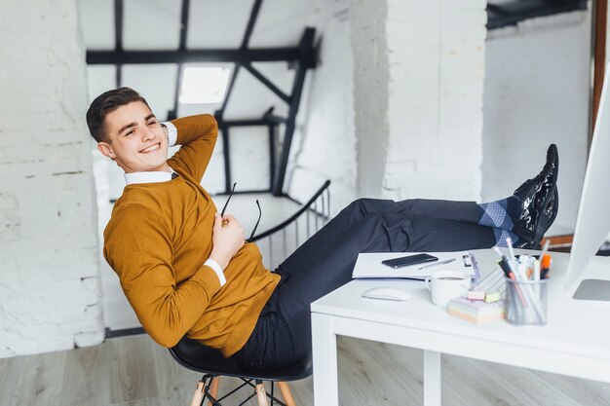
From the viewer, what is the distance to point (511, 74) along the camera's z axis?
5.30m

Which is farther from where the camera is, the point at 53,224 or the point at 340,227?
the point at 53,224

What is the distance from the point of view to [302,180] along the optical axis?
8688 mm

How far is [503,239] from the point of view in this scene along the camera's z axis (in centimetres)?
194

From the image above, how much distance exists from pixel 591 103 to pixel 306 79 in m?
4.35

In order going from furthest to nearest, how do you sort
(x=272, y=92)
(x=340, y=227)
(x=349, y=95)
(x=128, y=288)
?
(x=272, y=92), (x=349, y=95), (x=340, y=227), (x=128, y=288)

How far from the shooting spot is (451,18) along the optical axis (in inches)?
127

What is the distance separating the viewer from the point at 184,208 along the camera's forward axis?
5.51 ft

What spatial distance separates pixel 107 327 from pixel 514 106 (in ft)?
12.0

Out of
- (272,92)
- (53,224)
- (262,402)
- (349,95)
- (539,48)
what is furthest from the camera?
(272,92)

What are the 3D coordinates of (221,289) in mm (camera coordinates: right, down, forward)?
(-217, 226, 1685)

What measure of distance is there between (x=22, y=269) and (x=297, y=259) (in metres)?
1.47

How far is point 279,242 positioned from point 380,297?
16.6 feet

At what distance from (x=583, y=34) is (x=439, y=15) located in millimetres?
1881

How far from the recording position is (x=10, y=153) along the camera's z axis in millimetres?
2797

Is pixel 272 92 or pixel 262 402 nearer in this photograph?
pixel 262 402

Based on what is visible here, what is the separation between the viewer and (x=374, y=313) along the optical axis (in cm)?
126

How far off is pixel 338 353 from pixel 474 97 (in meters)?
1.51

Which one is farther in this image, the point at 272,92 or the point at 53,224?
the point at 272,92

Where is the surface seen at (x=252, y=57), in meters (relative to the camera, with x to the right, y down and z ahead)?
(-0.63, -1.76, 7.86)

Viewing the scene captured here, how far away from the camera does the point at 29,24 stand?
275 cm

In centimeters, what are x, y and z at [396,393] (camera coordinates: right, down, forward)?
(34, 71, 240)

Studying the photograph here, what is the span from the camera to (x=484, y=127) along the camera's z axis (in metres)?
5.62
